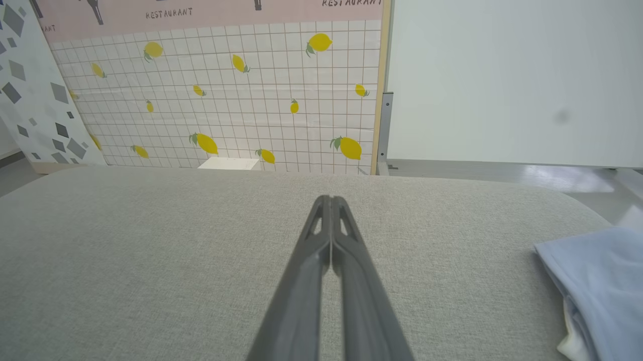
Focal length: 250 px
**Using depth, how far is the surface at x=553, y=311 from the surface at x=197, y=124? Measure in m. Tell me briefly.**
Close to 1.104 metres.

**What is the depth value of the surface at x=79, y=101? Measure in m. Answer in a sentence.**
The surface at x=79, y=101 sits about 1.016 metres away.

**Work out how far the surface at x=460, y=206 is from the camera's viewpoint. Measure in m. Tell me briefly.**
Around 0.359 metres.

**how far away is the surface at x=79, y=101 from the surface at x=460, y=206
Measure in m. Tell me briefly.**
1.451 metres or so.

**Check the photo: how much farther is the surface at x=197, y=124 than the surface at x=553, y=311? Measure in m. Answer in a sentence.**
The surface at x=197, y=124 is 0.775 metres farther back.

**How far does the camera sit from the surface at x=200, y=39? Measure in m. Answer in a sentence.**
Its depth is about 0.821 metres.

